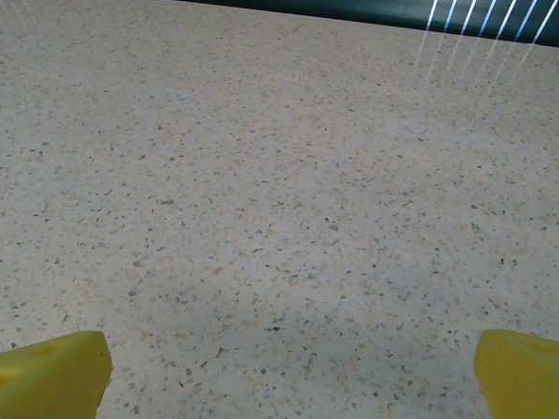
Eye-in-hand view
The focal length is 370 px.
Q: the depth at the point at (281,39)?
A: 363 mm.
Q: Along the camera's optical axis, how much farther is the point at (367,120) than the point at (151,404)?
A: 127 mm.
Q: The point at (283,299) is how far from the point at (281,39)?
A: 277 mm.
Q: Which object, the point at (283,299) or the point at (433,25), has more distance to the camera?
A: The point at (433,25).
Q: What's the depth to the point at (174,176)?
A: 239 mm.
Q: Looking at this photo, what's the depth of the point at (468,58)?
A: 344 mm.
Q: Roughly how far is the point at (468,58) from the point at (174,176) in the actual scene?
A: 294 mm.
